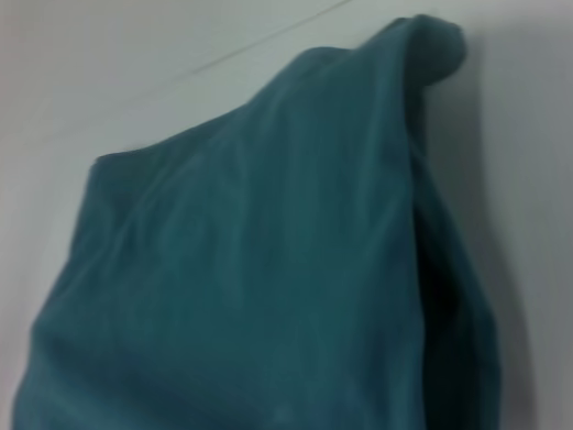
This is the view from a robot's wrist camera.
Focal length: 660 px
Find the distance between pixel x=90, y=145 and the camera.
492 mm
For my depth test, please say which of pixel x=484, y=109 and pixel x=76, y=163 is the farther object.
pixel x=76, y=163
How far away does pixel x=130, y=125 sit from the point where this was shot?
467 mm
